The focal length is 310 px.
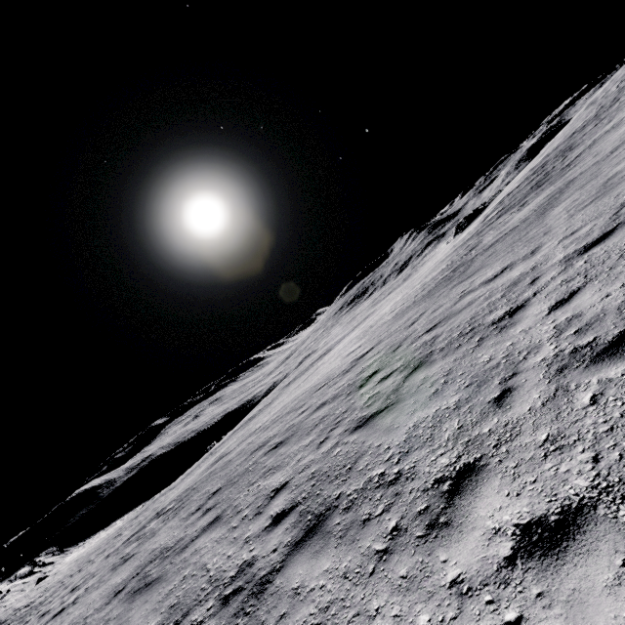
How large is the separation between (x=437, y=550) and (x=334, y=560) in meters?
1.32

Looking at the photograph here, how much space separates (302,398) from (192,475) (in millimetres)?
37259

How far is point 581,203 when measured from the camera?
9.75 metres

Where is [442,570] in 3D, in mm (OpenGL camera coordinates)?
(1056, -2092, -2531)

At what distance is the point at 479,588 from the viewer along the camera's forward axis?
2.22 m

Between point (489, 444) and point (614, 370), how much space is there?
1397 mm

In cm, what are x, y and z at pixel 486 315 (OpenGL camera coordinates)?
(389, -8, -697)

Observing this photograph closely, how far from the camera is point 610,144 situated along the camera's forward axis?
51.3 ft

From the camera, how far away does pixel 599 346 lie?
11.6ft

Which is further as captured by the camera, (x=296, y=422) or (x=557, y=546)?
(x=296, y=422)

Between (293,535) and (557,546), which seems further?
(293,535)

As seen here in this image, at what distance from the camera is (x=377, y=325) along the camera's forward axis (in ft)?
59.5

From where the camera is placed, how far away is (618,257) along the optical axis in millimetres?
5031

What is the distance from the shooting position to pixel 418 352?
316 inches

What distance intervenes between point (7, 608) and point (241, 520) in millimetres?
71262

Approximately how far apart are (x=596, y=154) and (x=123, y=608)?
984 inches

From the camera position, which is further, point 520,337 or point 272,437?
point 272,437

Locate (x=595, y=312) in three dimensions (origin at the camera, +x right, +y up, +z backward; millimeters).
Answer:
(3764, -7, -4160)

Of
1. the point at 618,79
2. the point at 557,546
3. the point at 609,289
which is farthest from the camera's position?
the point at 618,79

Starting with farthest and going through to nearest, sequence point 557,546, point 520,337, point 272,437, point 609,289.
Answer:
point 272,437
point 520,337
point 609,289
point 557,546

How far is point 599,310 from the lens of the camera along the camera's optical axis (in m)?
4.16

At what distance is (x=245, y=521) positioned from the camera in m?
5.98

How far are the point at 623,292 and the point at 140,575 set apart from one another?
10691mm
